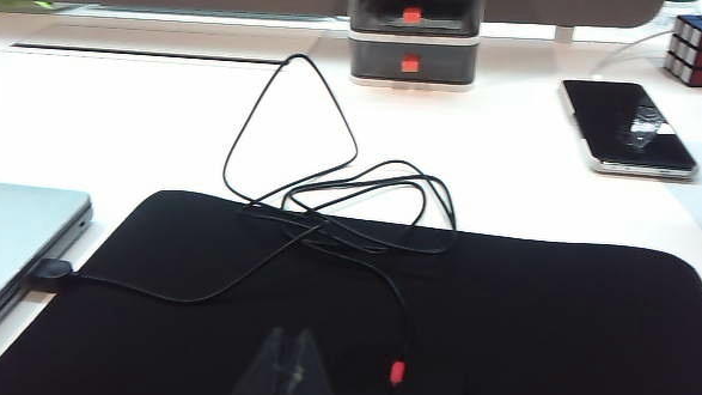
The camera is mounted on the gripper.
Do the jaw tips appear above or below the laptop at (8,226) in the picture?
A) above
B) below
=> B
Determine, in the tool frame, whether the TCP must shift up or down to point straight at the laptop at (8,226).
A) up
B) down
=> B
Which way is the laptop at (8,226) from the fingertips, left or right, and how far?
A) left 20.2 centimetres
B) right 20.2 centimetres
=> A
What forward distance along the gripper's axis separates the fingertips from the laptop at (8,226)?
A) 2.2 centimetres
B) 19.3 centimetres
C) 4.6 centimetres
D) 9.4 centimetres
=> B
